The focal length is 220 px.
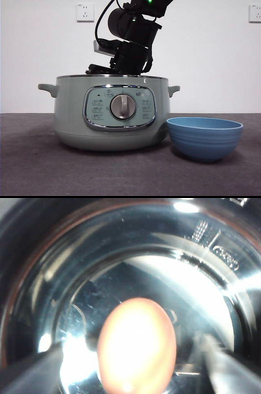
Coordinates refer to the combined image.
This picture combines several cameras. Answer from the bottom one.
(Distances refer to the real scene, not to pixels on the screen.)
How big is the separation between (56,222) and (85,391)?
0.116m

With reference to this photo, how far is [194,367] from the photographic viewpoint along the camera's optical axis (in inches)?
6.30

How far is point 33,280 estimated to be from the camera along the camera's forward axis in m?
0.135

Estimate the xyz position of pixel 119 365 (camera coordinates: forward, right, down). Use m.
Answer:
(0.101, -0.005, 0.032)

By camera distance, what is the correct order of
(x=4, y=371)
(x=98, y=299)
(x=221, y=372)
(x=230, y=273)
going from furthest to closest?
1. (x=98, y=299)
2. (x=230, y=273)
3. (x=221, y=372)
4. (x=4, y=371)

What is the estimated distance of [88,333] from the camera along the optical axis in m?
0.167

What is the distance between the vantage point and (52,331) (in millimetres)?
161

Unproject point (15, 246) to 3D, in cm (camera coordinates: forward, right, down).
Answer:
(11.4, -5.7, -2.4)

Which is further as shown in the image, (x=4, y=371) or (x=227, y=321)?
(x=227, y=321)

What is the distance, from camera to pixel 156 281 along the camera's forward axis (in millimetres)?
169

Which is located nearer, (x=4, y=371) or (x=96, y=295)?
(x=4, y=371)

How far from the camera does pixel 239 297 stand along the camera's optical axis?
154 mm

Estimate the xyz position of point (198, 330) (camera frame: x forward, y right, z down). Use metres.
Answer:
(0.164, 0.051, 0.025)

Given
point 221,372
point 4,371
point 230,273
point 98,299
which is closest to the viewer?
point 4,371

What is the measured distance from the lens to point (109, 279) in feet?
0.552

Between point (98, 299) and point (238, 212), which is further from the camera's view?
point (98, 299)

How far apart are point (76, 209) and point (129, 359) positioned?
0.269 ft

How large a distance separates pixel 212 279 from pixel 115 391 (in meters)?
0.104

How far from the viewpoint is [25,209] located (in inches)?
4.15

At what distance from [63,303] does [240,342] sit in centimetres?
13.0

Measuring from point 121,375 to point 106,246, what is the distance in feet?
0.281

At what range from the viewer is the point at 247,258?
0.132 metres
